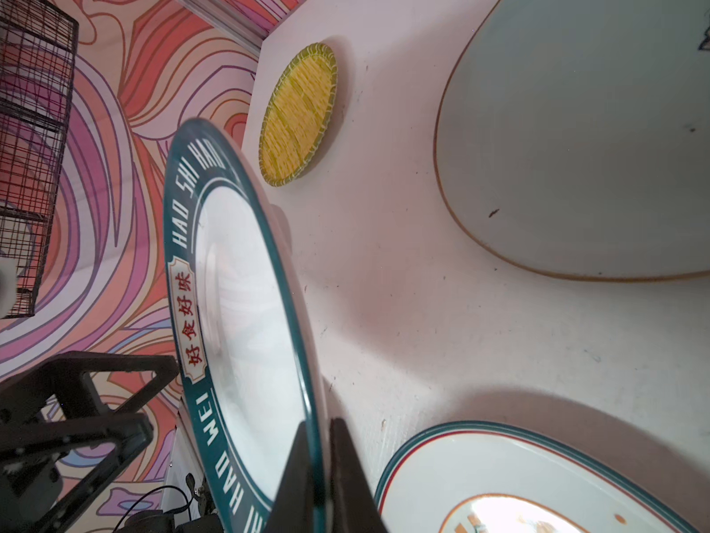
What's the camera's distance to the surface at (418, 175)? Roughly is fine.
0.27 m
I need to know if the surface at (275, 456) is closer than 0.2 m to the camera. True or false?
true
Judge whether the surface at (11, 365) lies more than 0.2 m away from the camera. True or false?
true
What depth does the camera see the surface at (572, 284) at? Roughly is fine.
0.19 m
Please identify which of the surface at (528, 516) and the surface at (438, 245) is nearest the camera.
the surface at (528, 516)
Please estimate how far the surface at (418, 175) lies from the surface at (11, 365). Roughly is fine.
0.67 m
What distance is the surface at (419, 109) from the camera at? Roughly is fine.
0.28 m
